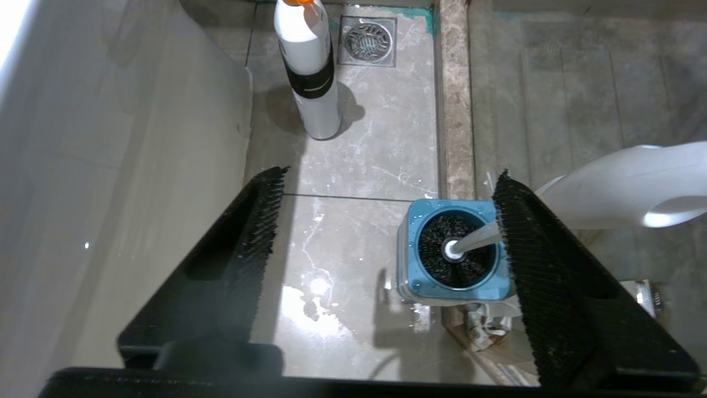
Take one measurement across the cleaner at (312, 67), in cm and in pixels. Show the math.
Actual size ≈ 5.5 cm
Edge pixels: (287, 72), (333, 64)
Apparent size = √((333 - 287)² + (72 - 64)²) = 47 px
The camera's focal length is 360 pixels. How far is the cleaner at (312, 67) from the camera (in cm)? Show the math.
Depth = focal length × actual size / apparent size = 360 × 5.5 / 47 = 42.1 cm
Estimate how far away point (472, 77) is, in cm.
55.6
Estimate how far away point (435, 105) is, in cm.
59.6
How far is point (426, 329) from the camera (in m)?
0.50
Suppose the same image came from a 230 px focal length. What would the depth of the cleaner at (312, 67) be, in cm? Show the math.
Depth = focal length × actual size / apparent size = 230 × 5.5 / 47 = 26.9 cm
